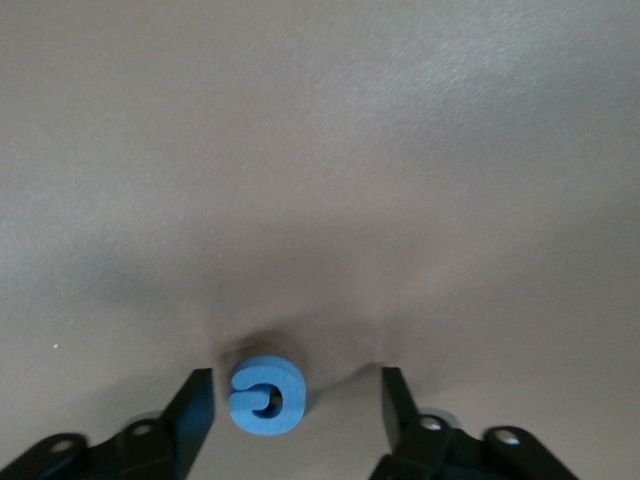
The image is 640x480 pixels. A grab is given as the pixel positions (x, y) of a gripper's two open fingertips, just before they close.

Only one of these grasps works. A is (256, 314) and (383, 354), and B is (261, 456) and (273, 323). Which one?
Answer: B

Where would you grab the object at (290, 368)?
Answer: [[205, 377], [331, 406]]

